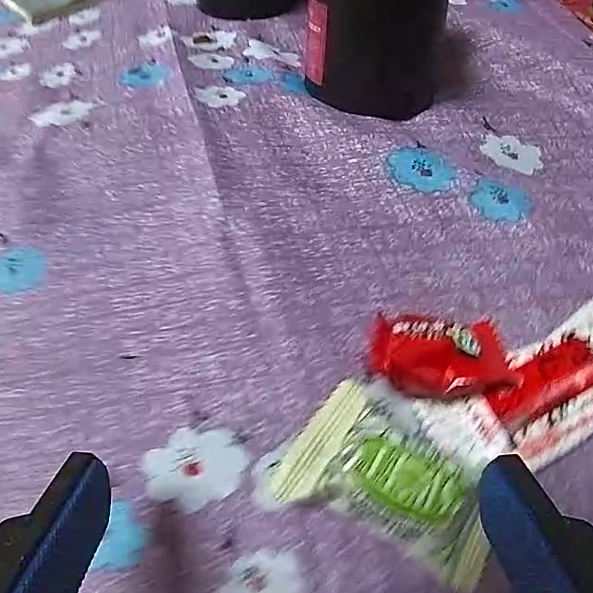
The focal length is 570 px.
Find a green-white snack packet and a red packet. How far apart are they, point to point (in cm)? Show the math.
Green-white snack packet: pixel (367, 459), depth ~ 12.6 cm
Red packet: pixel (430, 358), depth ~ 14.7 cm
Difference in the image plane ~ 2.8 cm
Depth difference = 14.7 - 12.6 = 2.1 cm
Total distance = sqrt(difference in the image plane**2 + depth difference**2) = sqrt(2.8**2 + 2.1**2) = 3.5 cm
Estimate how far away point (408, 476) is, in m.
0.124
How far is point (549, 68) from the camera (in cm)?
23.5
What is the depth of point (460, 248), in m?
0.188
